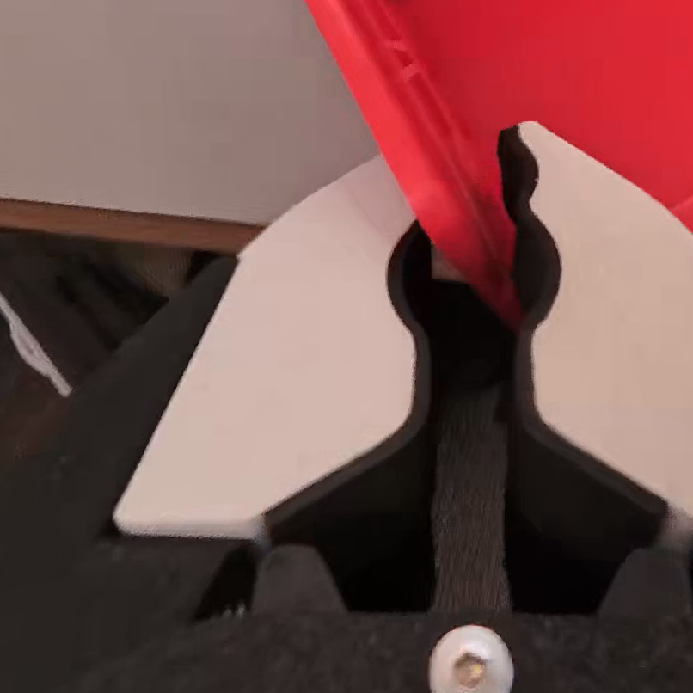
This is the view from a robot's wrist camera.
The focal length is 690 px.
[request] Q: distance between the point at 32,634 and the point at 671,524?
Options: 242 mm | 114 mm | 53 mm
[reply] 53 mm
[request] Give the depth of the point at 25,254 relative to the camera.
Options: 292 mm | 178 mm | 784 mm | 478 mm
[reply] 478 mm
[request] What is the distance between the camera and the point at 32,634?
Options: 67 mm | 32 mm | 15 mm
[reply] 67 mm
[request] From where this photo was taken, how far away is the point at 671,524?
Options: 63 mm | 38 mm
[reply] 63 mm
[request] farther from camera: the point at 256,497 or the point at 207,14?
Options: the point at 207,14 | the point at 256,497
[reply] the point at 207,14
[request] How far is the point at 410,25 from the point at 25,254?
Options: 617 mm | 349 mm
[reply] 349 mm
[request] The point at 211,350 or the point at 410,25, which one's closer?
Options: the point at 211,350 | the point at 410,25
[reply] the point at 211,350
